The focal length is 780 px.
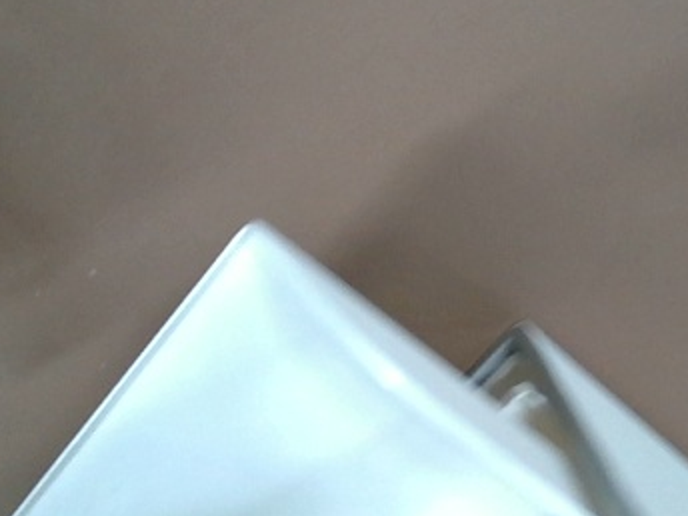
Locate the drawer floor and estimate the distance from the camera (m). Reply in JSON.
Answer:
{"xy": [377, 483], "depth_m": 0.347}

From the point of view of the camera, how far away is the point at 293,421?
341 mm

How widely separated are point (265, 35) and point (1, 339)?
9.63 inches

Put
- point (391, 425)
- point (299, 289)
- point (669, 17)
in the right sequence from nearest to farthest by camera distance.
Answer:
1. point (299, 289)
2. point (391, 425)
3. point (669, 17)

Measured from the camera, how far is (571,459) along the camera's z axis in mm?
335

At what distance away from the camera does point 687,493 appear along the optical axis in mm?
477

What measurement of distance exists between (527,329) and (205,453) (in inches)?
8.56

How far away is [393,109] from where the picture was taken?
43.8cm

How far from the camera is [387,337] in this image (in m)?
0.316

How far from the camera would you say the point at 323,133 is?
44.4 cm

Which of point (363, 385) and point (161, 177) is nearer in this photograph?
point (363, 385)

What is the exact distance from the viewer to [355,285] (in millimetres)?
469

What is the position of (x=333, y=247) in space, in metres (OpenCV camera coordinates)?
(-0.005, -0.006, 0.463)

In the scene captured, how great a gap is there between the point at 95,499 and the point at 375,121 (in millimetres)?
241

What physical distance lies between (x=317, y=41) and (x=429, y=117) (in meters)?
0.075

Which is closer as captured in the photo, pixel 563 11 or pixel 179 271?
pixel 563 11

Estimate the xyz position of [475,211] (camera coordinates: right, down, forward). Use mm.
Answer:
(78, -28, 453)

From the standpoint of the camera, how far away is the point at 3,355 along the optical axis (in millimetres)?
492
